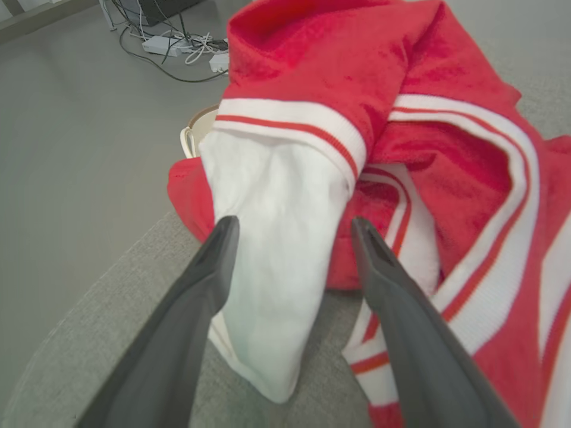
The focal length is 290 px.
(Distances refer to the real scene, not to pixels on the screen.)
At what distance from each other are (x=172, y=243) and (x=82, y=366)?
0.239ft

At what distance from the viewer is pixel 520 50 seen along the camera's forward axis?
0.791ft

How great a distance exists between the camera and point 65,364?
14.8 cm

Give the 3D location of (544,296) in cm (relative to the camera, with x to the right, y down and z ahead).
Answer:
(8.7, 2.8, 9.1)

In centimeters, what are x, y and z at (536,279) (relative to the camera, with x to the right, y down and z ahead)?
(7.9, 2.1, 8.6)

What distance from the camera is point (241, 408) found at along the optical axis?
11.6 centimetres

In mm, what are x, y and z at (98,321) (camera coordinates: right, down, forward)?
(-100, 57, 161)

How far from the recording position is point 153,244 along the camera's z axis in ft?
0.60

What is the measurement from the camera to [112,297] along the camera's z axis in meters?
0.17

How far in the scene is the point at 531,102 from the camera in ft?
0.64

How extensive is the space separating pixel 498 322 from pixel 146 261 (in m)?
0.17

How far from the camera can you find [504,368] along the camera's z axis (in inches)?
3.10

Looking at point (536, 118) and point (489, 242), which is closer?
point (489, 242)

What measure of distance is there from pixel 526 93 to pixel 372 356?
0.23 m

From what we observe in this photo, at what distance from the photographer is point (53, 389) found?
0.463 ft

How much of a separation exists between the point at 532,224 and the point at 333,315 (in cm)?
8.2

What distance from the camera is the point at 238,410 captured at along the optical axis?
0.382 feet

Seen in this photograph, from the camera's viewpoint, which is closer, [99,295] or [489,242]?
[489,242]

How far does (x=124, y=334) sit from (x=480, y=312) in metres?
0.15

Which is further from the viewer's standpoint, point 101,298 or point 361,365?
point 101,298

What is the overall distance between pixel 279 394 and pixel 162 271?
9.5 centimetres
